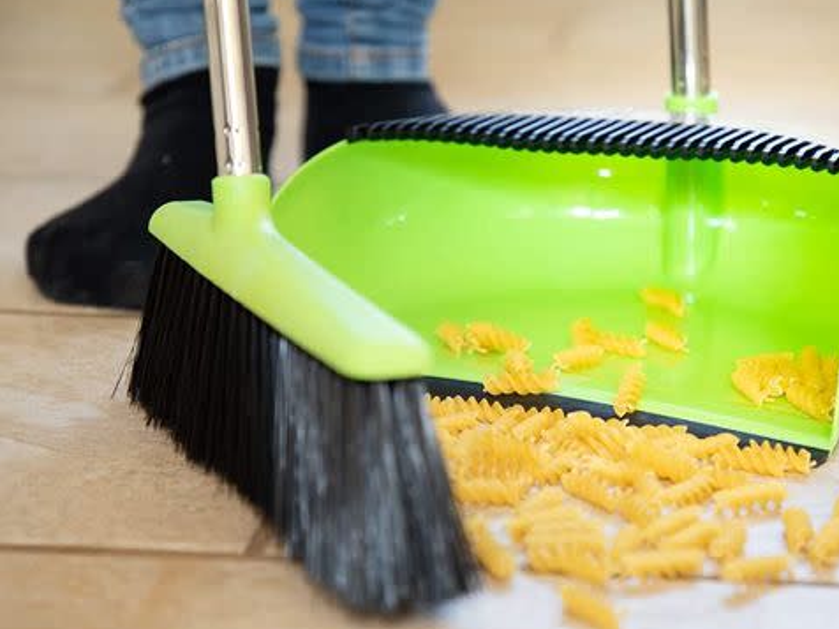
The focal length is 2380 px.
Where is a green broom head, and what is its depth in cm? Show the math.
Pixel: (298, 404)
Endpoints: (164, 207), (436, 601)
Apparent size = sqrt((436 - 164)**2 + (601 - 207)**2) = 479 px
Actual size ~ 20.6 cm
Distance = focal length * actual size / apparent size = 2380 * 20.6 / 479 = 102.4 cm
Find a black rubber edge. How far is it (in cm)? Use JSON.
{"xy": [616, 138], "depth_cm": 119.0}
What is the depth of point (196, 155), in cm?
138.2
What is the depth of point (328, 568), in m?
1.000
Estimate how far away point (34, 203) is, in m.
1.524
